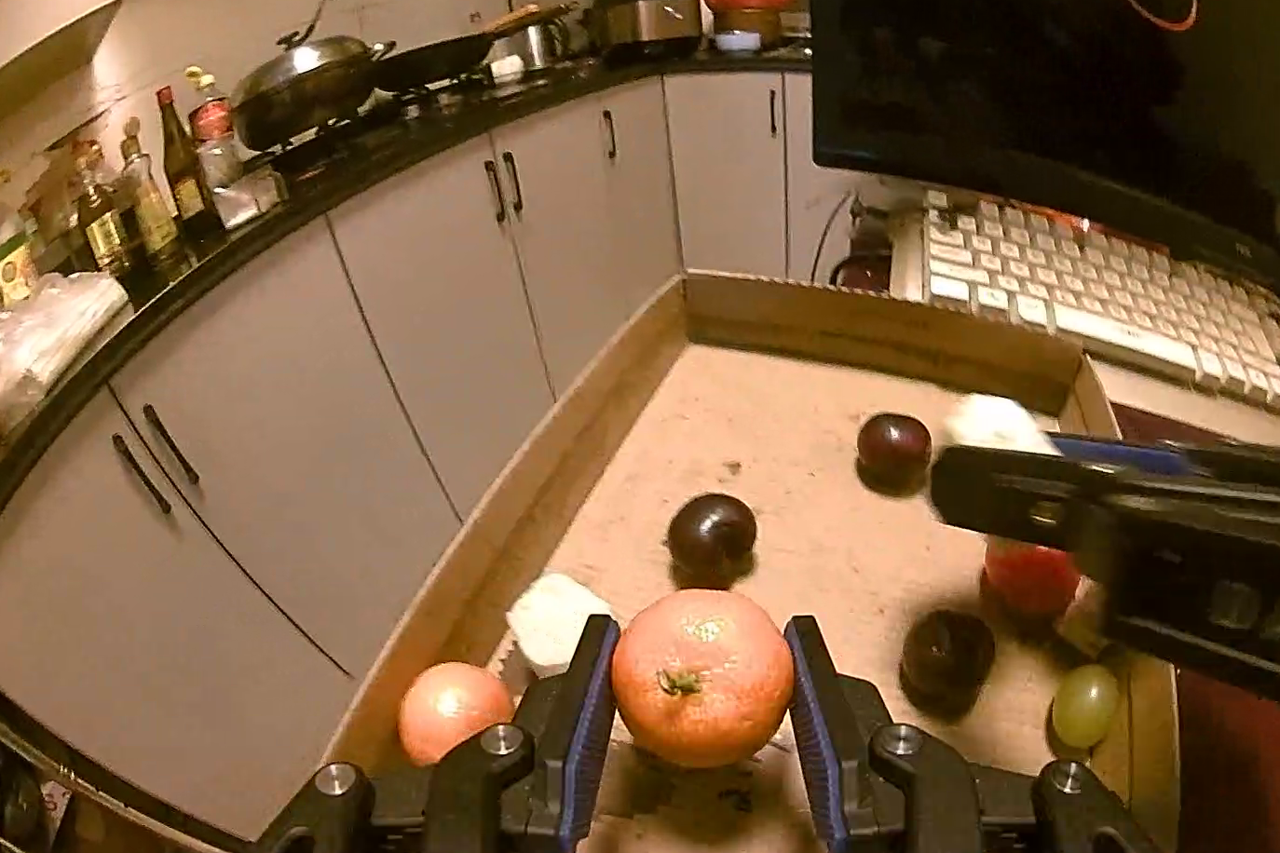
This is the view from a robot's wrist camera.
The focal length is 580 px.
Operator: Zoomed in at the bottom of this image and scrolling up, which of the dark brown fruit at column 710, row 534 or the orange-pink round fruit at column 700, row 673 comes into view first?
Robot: the orange-pink round fruit
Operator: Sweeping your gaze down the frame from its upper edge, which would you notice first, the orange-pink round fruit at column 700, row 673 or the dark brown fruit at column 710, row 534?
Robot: the dark brown fruit
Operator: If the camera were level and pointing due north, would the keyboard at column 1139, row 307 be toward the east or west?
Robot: east
